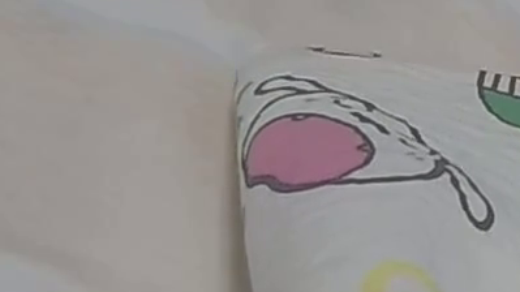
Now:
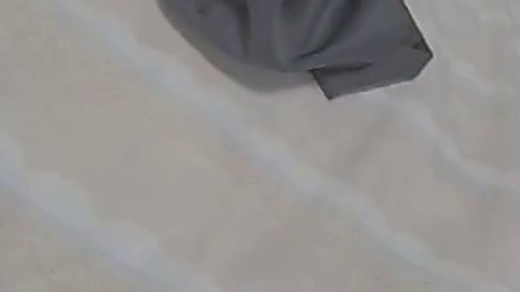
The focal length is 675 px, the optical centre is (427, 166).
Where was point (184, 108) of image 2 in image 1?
out of view
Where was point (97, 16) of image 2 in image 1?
out of view
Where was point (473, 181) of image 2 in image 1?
out of view
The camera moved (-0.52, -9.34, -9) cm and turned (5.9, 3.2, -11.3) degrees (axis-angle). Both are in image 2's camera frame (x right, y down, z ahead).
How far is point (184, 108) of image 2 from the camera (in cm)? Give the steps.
In image 1: out of view, so can't triangulate
Depth by eye ≈ 26.6 cm
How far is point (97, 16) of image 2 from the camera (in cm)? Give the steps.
In image 1: out of view, so can't triangulate
Depth by eye ≈ 25.7 cm
